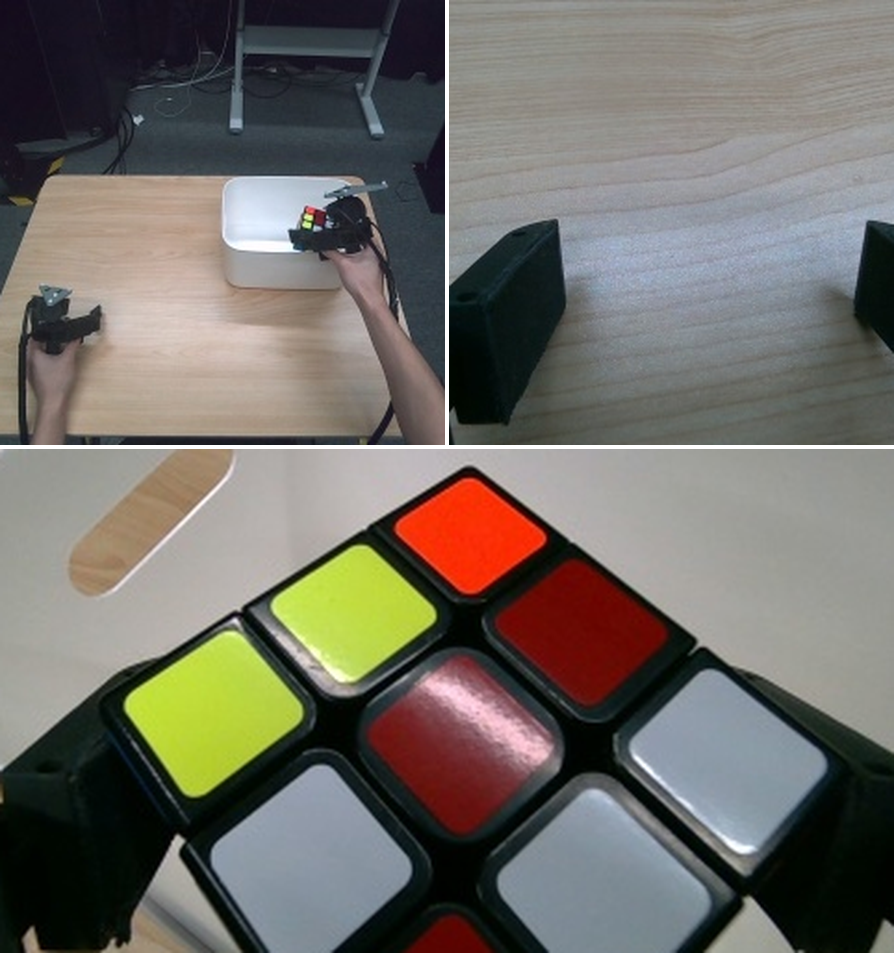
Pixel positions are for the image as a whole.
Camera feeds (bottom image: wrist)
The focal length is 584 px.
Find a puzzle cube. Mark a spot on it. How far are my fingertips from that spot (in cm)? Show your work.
Where the fingertips would meet: at (427, 700), depth ≈ 11.2 cm
Puzzle cube: at (456, 747), depth ≈ 6.8 cm
Ahead = object depth − fingertip depth = 6.8 − 11.2 = -4.4 cm
Right of the fingertips ≈ 0.0 cm
Down from the fingertips ≈ 0.3 cm
Straight-line distance = √(ahead² + right² + down²) = √((-4.4)² + 0.0² + 0.3²) = 4.4 cm
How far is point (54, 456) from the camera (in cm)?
17.5
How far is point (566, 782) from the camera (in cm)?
6.8
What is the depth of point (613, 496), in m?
0.20
